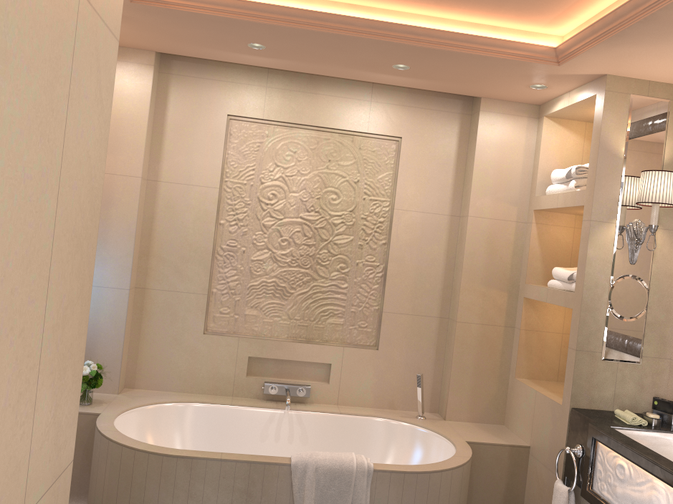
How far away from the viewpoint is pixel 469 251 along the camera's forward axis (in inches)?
151

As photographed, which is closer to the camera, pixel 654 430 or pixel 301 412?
pixel 654 430

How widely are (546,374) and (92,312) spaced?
2.68 m

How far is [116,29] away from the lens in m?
0.93

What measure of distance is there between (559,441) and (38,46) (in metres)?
3.14

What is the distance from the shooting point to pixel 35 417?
2.50ft

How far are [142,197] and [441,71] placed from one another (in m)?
1.83

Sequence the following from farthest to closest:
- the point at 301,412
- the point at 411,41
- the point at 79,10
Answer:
the point at 301,412
the point at 411,41
the point at 79,10

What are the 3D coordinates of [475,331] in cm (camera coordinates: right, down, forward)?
(84, 48, 385)

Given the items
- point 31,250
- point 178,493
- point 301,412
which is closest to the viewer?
point 31,250

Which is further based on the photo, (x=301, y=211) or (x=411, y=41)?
(x=301, y=211)

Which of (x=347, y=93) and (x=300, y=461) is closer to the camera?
(x=300, y=461)

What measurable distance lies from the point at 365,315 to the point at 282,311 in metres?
0.51

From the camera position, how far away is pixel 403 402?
3963mm

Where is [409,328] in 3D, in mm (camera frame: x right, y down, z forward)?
(454, 474, 3954)

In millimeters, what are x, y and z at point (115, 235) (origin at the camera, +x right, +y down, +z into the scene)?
(-1248, -91, 3591)

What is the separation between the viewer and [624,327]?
3.14 m

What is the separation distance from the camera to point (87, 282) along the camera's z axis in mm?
925

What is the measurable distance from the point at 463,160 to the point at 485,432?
1.64 meters

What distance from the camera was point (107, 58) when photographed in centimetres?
90

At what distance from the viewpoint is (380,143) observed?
393 centimetres

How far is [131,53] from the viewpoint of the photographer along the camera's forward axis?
357 cm

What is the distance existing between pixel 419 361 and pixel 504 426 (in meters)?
0.63
